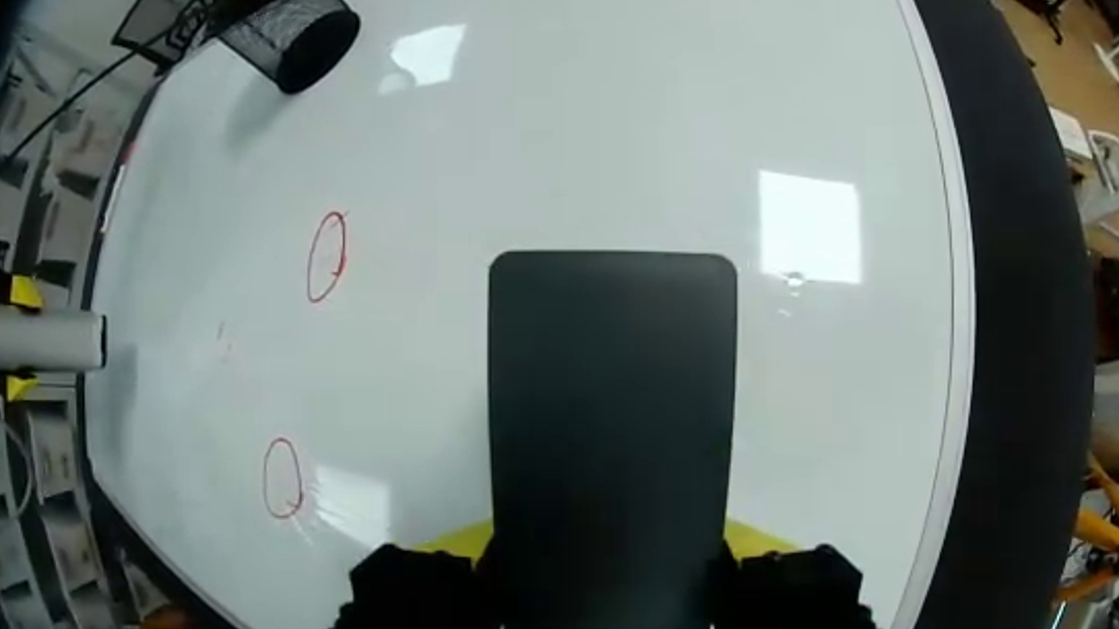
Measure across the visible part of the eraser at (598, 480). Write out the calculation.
Real span ≈ 4.7 cm
Edges: (492, 480), (727, 480)
Span in pixels = 727 - 492 = 235 px
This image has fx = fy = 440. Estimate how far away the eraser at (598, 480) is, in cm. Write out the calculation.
Depth = focal length * real span / span in pixels = 440 * 4.7 / 235 = 8.8 cm
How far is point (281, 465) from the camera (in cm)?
20.4
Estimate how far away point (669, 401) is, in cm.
8.1
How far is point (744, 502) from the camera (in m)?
0.173
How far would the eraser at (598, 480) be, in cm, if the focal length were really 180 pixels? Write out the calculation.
Depth = focal length * real span / span in pixels = 180 * 4.7 / 235 = 3.6 cm
